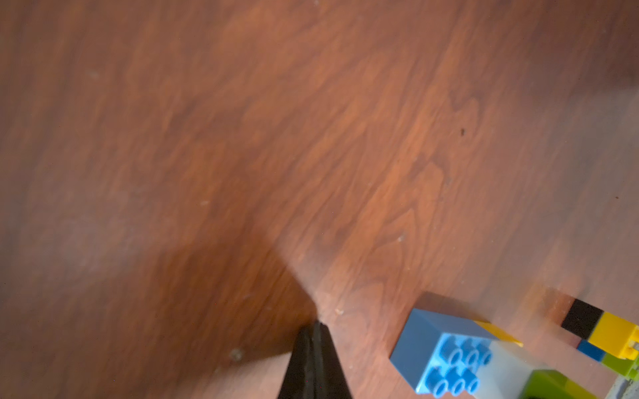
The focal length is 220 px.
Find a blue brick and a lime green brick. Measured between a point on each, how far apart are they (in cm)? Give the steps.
Blue brick: pixel (442, 348), depth ≈ 10.7 cm
Lime green brick: pixel (549, 384), depth ≈ 10.5 cm
Gap in the image plane ≈ 5.1 cm
Depth gap = 10.7 − 10.5 = 0.2 cm
Straight-line distance = √(gap in the image plane² + depth gap²) = √(5.1² + 0.2²) = 5.1 cm
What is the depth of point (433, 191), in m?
0.104
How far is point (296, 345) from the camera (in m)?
0.078
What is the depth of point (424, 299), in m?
0.121
